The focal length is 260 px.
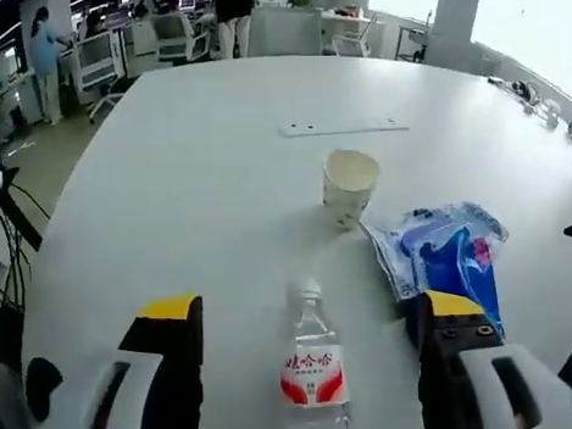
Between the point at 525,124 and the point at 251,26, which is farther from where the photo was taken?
the point at 251,26

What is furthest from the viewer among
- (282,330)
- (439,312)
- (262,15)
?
(262,15)

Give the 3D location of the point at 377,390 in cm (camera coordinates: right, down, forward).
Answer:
(8.0, 17.2, 19.2)

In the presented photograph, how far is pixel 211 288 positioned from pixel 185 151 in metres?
0.272

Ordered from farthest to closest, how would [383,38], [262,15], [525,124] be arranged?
[383,38], [262,15], [525,124]

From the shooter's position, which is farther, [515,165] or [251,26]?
[251,26]

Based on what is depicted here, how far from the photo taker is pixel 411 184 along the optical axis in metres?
0.383

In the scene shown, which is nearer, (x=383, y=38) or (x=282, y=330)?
(x=282, y=330)

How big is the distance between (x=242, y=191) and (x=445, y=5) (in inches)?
127.20

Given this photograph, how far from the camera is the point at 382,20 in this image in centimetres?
285.2

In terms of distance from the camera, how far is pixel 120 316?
233 millimetres

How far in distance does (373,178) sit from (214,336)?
0.242m

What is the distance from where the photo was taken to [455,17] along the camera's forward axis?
1710mm

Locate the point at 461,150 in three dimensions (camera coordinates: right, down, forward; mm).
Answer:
(386, -133, 459)

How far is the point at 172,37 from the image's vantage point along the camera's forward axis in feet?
6.512

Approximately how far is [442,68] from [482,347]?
55.46 inches

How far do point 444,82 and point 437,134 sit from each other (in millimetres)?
565

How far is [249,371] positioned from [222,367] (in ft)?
0.085

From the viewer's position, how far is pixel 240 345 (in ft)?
0.747

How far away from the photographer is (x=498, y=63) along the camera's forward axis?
1.489m

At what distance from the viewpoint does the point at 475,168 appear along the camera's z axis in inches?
16.46

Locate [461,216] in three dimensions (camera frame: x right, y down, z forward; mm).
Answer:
(254, 10, 313)

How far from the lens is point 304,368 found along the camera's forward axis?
0.548 feet
